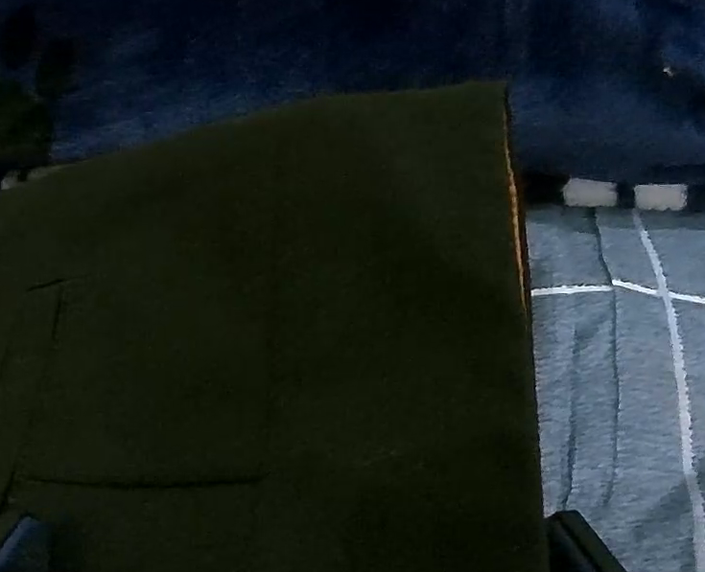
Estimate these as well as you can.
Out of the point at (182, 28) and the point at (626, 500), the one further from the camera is the point at (182, 28).
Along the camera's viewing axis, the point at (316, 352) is 109 mm out.
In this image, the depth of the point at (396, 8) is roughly 159 mm.
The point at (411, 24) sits 160 mm from the camera.
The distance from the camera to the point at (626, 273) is 166 mm.
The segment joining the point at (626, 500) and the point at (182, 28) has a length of 183 mm.
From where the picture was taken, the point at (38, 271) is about 146 mm away.
